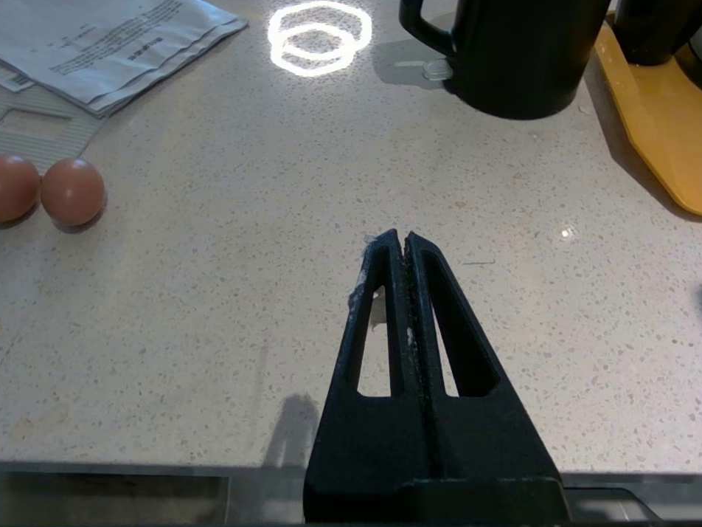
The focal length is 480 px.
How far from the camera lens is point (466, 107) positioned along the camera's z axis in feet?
1.55

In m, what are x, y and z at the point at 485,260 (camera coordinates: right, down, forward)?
(0.105, -0.003, 0.372)

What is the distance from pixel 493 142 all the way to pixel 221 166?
0.824 ft

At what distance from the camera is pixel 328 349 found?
331 mm

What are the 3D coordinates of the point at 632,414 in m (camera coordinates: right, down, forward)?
(0.183, 0.098, 0.305)

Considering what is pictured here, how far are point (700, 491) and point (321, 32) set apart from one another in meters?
0.55

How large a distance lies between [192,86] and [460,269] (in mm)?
333

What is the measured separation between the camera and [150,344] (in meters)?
0.33

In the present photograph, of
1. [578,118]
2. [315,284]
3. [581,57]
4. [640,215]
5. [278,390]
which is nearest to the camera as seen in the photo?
[278,390]

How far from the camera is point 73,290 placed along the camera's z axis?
0.36 meters

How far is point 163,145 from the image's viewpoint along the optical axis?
443mm

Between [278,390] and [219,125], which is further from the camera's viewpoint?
[219,125]

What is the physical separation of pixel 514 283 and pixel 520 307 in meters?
0.02

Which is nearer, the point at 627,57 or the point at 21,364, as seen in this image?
the point at 21,364

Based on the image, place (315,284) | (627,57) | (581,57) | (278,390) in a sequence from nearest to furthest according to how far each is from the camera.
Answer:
(278,390) < (315,284) < (581,57) < (627,57)

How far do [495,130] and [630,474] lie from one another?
1.014ft

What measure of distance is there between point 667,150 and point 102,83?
54.7cm

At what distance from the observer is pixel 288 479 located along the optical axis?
0.29 metres

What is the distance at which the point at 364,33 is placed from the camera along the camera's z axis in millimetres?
546

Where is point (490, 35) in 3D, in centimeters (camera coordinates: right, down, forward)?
(12.1, -19.8, 41.2)

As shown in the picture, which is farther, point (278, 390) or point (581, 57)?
point (581, 57)

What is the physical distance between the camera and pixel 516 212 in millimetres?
399

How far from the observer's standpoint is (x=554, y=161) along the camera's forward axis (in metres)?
0.43
